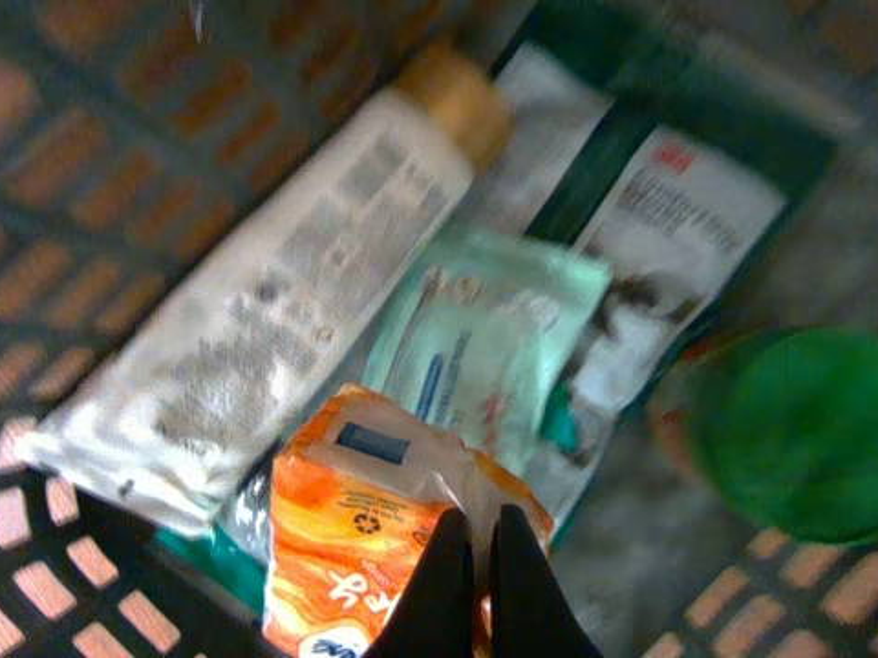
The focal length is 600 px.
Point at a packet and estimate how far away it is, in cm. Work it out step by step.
Position in the image: (496, 298)
Edge pixels: (395, 295), (560, 369)
Span in pixels = sqrt((560 - 395)^2 + (369 - 295)^2) = 181 px
Physical span ≈ 7.2 cm
Distance = focal length * physical span / span in pixels = 600 * 7.2 / 181 = 23.9 cm
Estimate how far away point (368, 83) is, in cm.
21.6
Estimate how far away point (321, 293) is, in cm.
22.0
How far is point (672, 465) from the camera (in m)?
0.25
